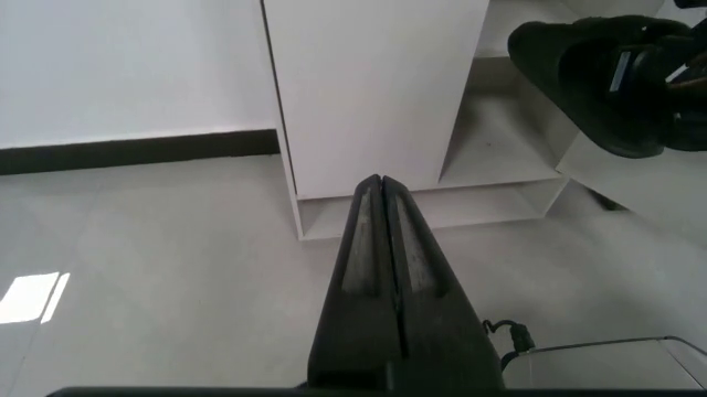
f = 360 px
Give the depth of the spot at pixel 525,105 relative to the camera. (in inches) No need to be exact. Roughly 23 inches from the viewpoint.
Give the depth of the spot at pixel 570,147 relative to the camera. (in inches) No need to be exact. Roughly 19 inches from the viewpoint.
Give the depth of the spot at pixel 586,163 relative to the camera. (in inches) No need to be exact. Roughly 20 inches from the viewpoint.
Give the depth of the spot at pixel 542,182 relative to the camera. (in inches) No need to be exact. Roughly 22 inches from the viewpoint.
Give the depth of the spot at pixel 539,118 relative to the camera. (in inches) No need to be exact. Roughly 22 inches from the viewpoint.
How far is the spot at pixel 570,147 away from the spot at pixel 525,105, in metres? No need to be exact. Looks like 0.13 metres.
